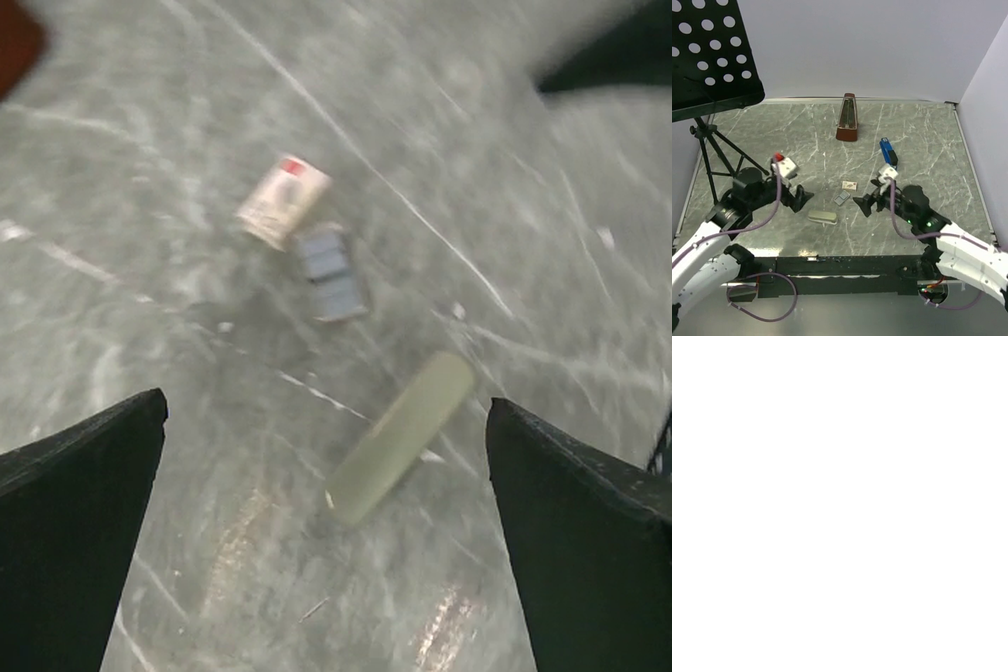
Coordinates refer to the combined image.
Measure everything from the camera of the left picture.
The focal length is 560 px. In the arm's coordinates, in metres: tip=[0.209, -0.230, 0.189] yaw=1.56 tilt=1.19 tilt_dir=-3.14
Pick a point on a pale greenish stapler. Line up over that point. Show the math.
Pale greenish stapler: at (404, 434)
Spot straight below the gripper: (344, 465)
Error right in the image ≈ 0.031 m
Error up in the image ≈ 0.014 m
Image right, in the arm's axes = (cos(yaw), sin(yaw)) = (cos(1.56), sin(1.56)) = (0.011, 1.000)
Image up, in the arm's axes = (-sin(yaw), cos(yaw)) = (-1.000, 0.011)
Move = error right · image right + error up · image up = 0.031 · (0.011, 1.000) + 0.014 · (-1.000, 0.011) = (-0.014, 0.031) m
Target = tip + move = (0.209, -0.230) + (-0.014, 0.031) = (0.195, -0.199) m
Length of the move = √((-0.014)² + 0.031²) = 0.034 m
Lined up already (within 0.02 m)? 0.034 ≥ 0.02, so no
